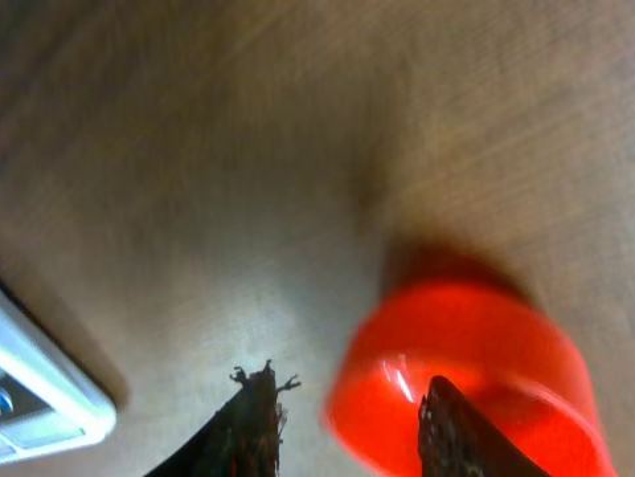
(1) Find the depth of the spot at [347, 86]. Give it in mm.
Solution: Approximately 91 mm.
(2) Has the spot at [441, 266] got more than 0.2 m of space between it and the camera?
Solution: No
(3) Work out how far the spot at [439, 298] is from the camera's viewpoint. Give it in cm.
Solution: Depth: 9.9 cm.
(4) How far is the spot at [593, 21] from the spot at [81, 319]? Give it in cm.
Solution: I get 18.9 cm.
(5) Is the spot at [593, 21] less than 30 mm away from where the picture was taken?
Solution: No
